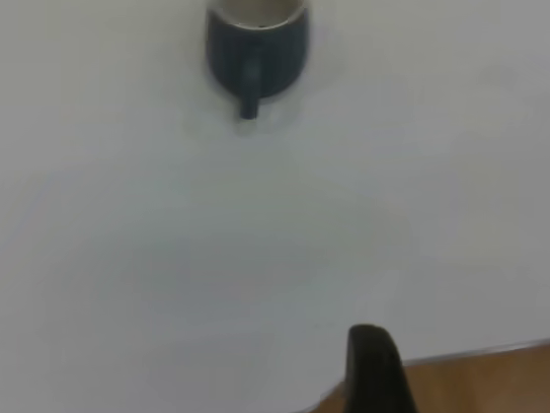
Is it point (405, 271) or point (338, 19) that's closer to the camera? point (405, 271)
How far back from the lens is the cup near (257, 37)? 498 millimetres
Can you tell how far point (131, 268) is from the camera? 495 millimetres
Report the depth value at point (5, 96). 564 millimetres
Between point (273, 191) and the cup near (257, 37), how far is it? 126 millimetres
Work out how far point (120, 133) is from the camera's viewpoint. 551 millimetres
